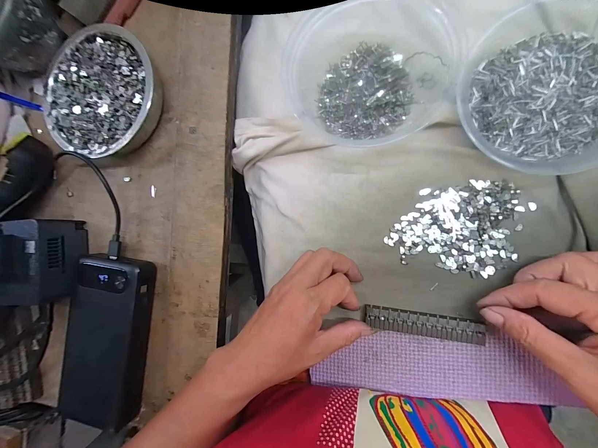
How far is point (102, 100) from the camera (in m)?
0.227
